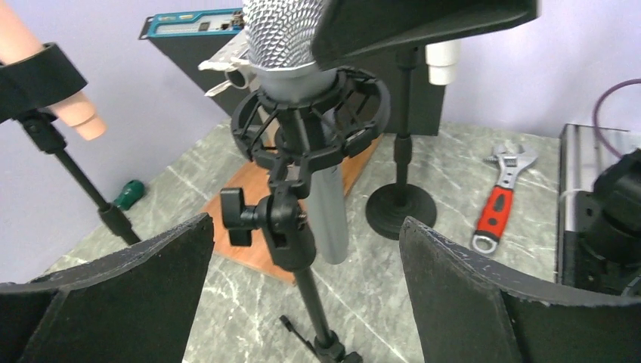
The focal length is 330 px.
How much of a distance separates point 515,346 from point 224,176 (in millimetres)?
626

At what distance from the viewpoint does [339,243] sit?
0.944 feet

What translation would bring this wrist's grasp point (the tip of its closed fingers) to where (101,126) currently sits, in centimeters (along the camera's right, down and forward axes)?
(-21.7, -7.6, 18.2)

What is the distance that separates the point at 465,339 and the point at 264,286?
0.405m

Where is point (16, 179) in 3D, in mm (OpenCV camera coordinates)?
(-447, -6, 476)

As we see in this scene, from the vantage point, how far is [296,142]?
7.11 inches

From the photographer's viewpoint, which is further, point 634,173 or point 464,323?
point 634,173

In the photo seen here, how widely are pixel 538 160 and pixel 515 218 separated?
148 mm

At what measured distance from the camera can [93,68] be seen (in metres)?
0.528

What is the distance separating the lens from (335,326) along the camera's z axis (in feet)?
1.324

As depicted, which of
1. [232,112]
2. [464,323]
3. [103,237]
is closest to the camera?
[464,323]

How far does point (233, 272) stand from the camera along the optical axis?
0.481m

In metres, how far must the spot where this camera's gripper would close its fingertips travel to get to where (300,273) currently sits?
0.033

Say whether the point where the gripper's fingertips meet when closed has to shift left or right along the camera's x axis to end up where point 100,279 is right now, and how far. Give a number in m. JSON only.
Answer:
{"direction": "left", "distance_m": 0.045}

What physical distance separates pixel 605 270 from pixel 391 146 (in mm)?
370

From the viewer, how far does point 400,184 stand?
1.549 ft

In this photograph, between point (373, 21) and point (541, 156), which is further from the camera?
point (541, 156)

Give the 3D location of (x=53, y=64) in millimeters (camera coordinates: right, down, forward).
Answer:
(-232, -103, 280)

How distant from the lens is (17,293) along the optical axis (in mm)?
55

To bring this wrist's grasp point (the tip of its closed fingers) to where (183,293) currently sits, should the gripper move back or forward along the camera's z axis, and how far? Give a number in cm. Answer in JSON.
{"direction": "back", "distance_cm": 3.3}

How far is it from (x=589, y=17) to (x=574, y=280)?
39.9 cm

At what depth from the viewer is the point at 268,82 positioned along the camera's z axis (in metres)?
0.164

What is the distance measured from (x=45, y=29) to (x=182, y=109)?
261 millimetres

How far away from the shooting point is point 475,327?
3.02 inches

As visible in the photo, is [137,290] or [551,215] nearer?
[137,290]

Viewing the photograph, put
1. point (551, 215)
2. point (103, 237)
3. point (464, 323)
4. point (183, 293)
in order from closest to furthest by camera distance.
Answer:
1. point (464, 323)
2. point (183, 293)
3. point (551, 215)
4. point (103, 237)

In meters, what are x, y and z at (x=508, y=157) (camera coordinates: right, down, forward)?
(0.323, -0.044, 0.555)
